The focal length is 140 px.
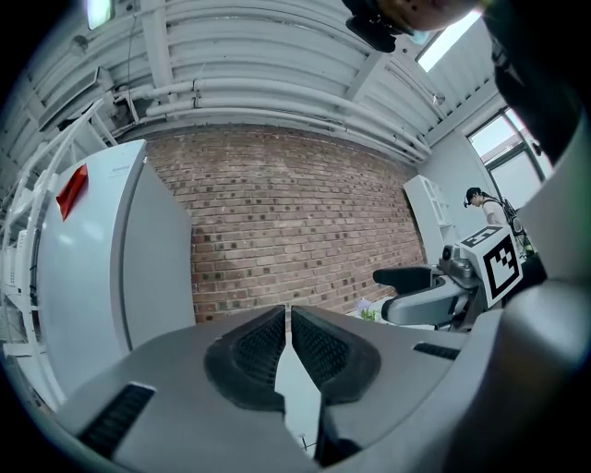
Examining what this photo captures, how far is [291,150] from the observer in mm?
1159

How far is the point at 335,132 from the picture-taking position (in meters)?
1.395

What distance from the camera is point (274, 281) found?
2.682 feet

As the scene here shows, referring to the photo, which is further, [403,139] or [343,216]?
[403,139]

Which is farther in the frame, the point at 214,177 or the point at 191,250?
the point at 214,177

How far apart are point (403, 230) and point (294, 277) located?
1356mm

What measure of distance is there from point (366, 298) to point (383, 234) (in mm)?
638

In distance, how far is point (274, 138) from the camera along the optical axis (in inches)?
45.39

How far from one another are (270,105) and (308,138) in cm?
50.6

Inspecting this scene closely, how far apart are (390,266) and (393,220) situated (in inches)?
20.64

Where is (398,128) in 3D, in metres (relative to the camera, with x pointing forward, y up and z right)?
(1.272, 1.346, 1.340)

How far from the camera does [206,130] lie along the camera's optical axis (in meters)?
0.974

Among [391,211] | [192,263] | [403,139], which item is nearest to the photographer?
[192,263]

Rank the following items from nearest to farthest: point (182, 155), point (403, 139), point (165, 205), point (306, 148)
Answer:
point (165, 205)
point (182, 155)
point (306, 148)
point (403, 139)

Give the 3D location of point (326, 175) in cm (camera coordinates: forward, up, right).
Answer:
(118.8, 53.8, 30.3)

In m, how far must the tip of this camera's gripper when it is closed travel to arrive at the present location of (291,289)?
0.775

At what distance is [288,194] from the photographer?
1.015 m

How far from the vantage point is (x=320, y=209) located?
41.75 inches

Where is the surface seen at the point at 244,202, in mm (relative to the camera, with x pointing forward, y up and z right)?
(899, 215, -323)

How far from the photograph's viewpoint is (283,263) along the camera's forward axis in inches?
33.99

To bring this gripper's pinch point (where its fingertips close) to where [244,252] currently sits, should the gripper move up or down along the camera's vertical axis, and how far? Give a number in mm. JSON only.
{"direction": "down", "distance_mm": 53}

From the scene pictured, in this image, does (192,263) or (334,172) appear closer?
(192,263)

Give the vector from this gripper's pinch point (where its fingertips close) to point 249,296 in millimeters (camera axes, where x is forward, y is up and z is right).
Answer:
(643, -299, -254)

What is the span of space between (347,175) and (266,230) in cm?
99.3

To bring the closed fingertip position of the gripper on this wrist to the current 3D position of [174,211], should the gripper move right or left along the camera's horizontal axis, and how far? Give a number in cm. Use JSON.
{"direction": "left", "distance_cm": 52.5}

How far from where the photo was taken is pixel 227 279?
0.744 meters

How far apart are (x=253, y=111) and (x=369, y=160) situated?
1.428 metres
